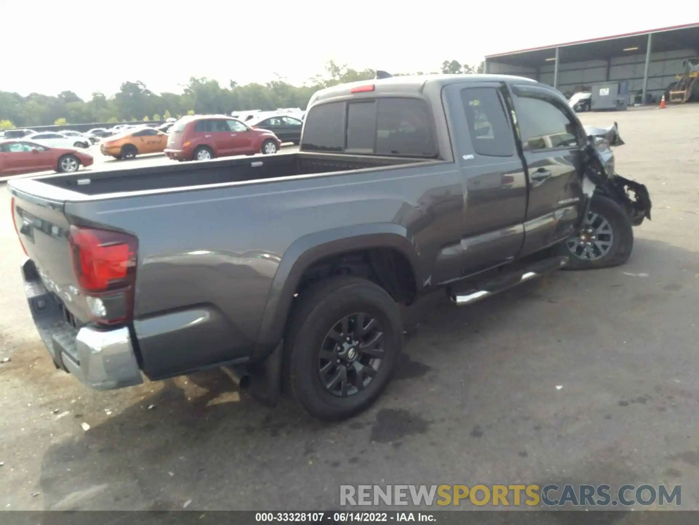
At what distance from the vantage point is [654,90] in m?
52.0

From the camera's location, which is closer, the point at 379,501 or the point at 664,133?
the point at 379,501

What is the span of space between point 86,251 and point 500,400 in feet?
8.38

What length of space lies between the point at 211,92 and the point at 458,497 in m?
82.7

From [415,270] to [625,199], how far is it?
11.6 ft

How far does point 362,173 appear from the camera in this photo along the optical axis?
3.18 m

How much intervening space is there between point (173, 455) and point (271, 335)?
3.04 ft

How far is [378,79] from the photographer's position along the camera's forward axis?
453 centimetres

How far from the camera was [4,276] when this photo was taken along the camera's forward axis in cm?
657

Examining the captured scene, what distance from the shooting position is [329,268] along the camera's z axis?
11.0ft

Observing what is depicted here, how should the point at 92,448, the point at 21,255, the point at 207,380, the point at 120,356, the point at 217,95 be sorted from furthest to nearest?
the point at 217,95 → the point at 21,255 → the point at 207,380 → the point at 92,448 → the point at 120,356

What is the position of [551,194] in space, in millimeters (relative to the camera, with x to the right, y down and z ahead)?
(1726, -582, 4582)

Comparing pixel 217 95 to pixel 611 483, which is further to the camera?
pixel 217 95

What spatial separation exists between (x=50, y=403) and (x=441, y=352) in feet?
9.25

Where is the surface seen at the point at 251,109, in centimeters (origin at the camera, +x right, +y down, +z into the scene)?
(-1380, -2156, 7550)

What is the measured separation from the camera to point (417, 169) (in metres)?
3.44

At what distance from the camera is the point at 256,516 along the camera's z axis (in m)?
2.57

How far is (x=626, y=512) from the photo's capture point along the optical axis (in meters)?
2.47

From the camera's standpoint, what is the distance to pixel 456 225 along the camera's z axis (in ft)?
12.2

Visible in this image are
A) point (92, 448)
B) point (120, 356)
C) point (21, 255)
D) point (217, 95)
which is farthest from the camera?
point (217, 95)

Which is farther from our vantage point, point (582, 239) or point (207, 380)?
point (582, 239)

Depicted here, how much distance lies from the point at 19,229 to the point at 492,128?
3357 mm

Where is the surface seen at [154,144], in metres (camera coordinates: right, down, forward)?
(-9.06, -5.48, 24.80)
